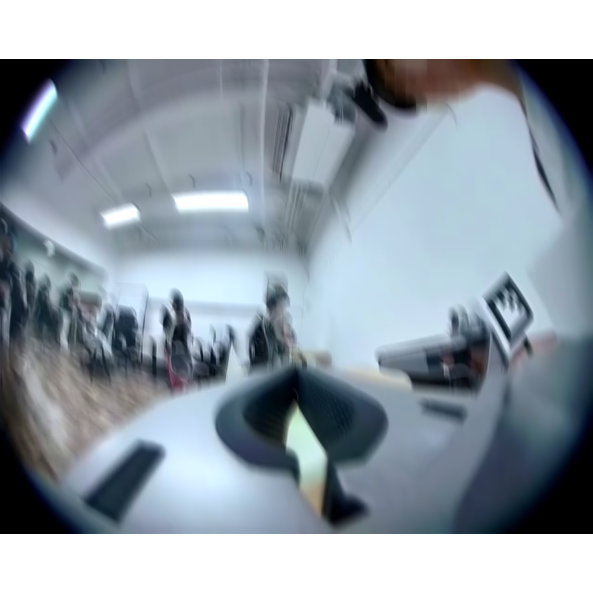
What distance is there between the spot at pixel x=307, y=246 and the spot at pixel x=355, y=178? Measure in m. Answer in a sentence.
It comes to 2.03 m.
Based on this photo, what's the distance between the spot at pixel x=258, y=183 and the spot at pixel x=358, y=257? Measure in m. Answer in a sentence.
The distance is about 2.19 m.
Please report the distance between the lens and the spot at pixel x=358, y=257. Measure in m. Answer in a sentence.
The camera is 1.36 m from the spot at pixel x=358, y=257.
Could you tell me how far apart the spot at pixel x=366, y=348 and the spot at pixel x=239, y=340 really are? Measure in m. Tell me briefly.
Straight line: 2.55 m.
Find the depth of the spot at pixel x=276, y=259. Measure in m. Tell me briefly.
Depth: 3.30 m.
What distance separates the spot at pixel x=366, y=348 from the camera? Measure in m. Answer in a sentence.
Its depth is about 1.14 m.
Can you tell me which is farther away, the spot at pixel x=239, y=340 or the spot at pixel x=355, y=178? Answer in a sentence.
The spot at pixel x=239, y=340 lies farther out.
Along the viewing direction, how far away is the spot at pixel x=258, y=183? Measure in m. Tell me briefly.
2.06 m from the camera.
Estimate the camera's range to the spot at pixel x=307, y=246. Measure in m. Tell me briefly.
Maybe 3.30 m.
